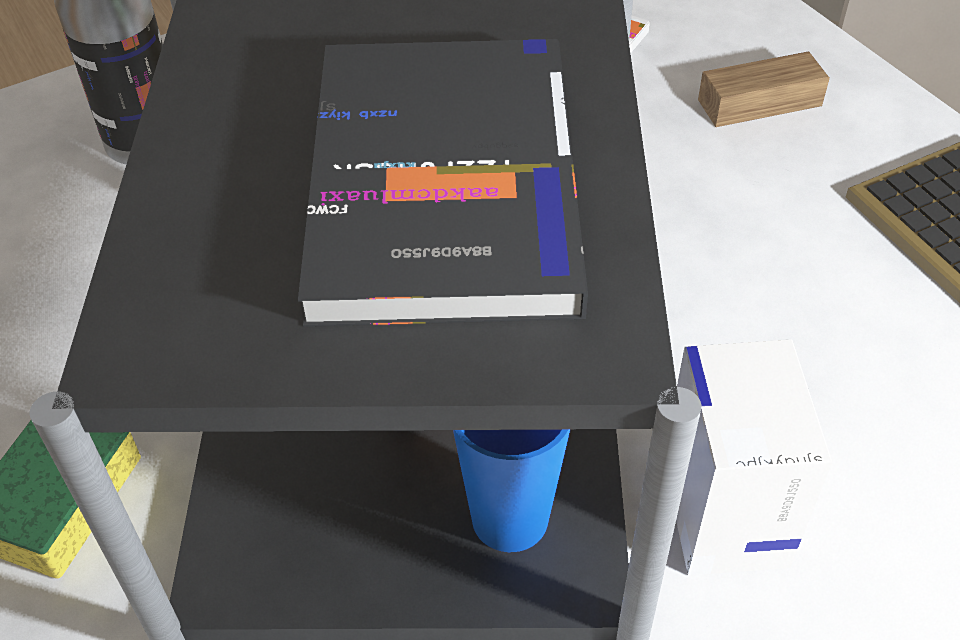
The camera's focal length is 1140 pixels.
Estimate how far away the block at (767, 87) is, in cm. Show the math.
Physical size ≈ 10.6 cm
Opposite edges: (699, 101), (827, 75)
Apparent size = √((827 - 699)² + (101 - 75)²) = 131 px
Distance from the camera = focal length × physical size / apparent size = 1140 × 10.6 / 131 = 92.2 cm
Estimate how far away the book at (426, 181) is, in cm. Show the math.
Physical size ≈ 12.7 cm
Opposite edges: (310, 185), (574, 178)
Apparent size = √((574 - 310)² + (185 - 178)²) = 264 px
Distance from the camera = focal length × physical size / apparent size = 1140 × 12.7 / 264 = 54.8 cm
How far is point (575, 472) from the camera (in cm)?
71.2
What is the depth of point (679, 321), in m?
0.815
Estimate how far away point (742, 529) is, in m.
0.646
